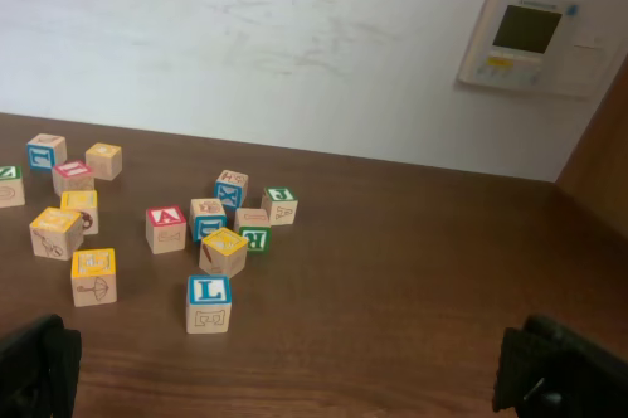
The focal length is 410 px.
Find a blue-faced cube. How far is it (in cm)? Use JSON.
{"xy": [205, 217], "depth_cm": 38.6}
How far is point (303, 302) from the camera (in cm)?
35.0
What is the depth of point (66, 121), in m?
0.606
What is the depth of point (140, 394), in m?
0.255
